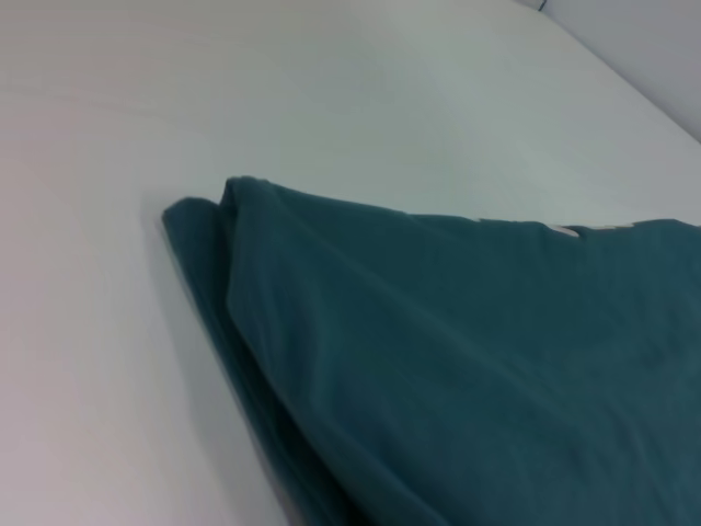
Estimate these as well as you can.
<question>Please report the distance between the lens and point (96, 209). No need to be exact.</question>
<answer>Point (96, 209) sits about 29 cm away.</answer>
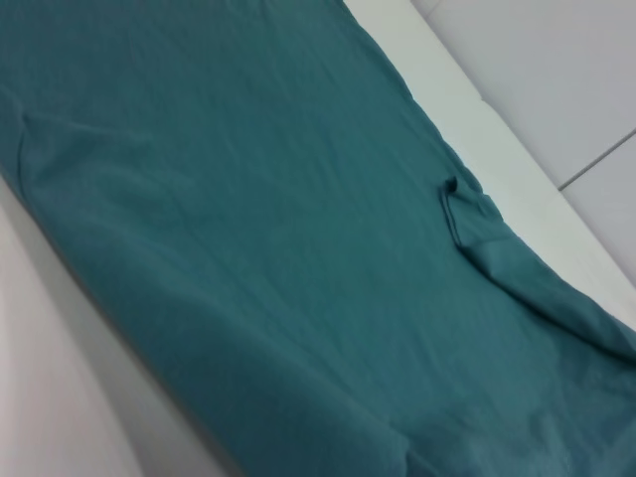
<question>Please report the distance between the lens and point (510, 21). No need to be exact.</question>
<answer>Point (510, 21) sits about 98 cm away.</answer>
